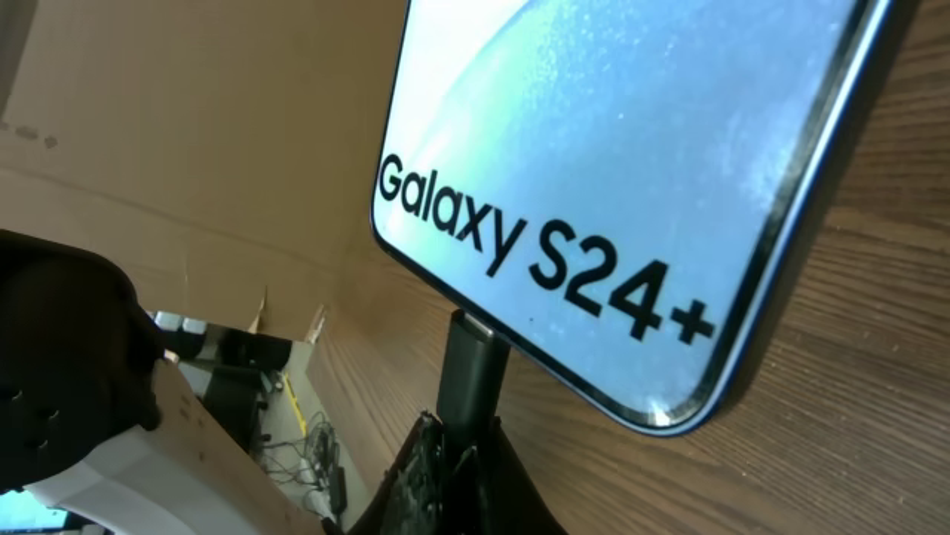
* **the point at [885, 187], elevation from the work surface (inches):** 0.0
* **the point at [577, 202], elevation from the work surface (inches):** 10.7
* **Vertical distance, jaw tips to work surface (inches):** 9.8
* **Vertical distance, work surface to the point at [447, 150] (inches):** 10.9
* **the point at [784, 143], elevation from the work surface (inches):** 10.6
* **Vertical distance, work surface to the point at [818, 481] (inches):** 0.0
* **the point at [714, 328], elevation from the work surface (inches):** 10.5
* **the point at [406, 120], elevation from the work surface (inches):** 11.0
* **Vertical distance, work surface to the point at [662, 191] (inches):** 10.7
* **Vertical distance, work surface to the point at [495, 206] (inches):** 10.7
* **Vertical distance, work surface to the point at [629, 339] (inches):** 10.5
